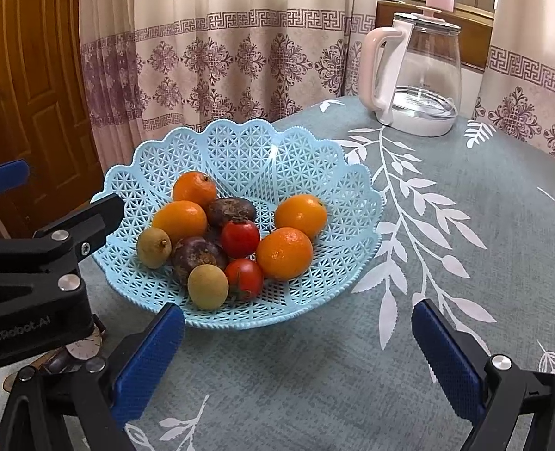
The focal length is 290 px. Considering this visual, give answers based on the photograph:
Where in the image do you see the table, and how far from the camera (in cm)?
(462,268), 20.4 cm

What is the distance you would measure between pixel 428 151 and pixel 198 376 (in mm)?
373

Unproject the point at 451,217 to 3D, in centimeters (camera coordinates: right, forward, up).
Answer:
(17.5, 24.9, 0.8)

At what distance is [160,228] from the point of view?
189mm

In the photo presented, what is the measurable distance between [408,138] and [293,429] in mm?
393

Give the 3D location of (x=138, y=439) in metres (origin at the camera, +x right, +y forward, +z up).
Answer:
(-0.087, 0.119, -0.127)

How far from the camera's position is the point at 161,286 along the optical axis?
7.09 inches

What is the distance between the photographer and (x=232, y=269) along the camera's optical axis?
0.588ft

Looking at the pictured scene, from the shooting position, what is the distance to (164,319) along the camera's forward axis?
0.09 metres

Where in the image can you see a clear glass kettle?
(420, 70)

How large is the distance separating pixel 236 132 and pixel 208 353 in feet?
0.68

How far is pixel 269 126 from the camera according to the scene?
273 millimetres

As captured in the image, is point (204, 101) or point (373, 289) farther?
point (204, 101)

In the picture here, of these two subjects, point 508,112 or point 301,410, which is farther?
point 508,112

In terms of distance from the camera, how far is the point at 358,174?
0.741ft

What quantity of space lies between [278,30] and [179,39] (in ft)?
1.31

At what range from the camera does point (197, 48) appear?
82.5cm

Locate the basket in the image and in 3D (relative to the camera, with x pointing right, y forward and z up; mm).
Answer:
(323, 157), at (42, 256, 63)

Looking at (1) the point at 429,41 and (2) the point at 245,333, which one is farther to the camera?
(1) the point at 429,41

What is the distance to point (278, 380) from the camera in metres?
0.15
